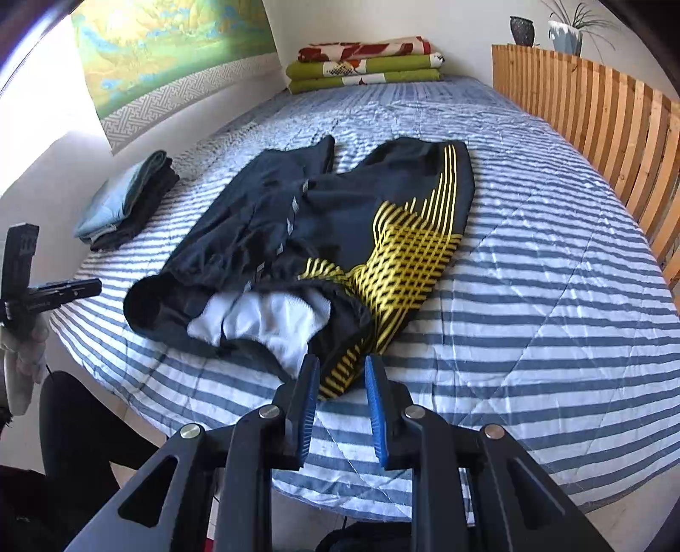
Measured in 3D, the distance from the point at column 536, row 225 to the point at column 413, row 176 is 18.6 cm.
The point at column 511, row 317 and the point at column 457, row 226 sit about 11.9 cm from each other.
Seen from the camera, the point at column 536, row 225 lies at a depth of 25.2 cm.
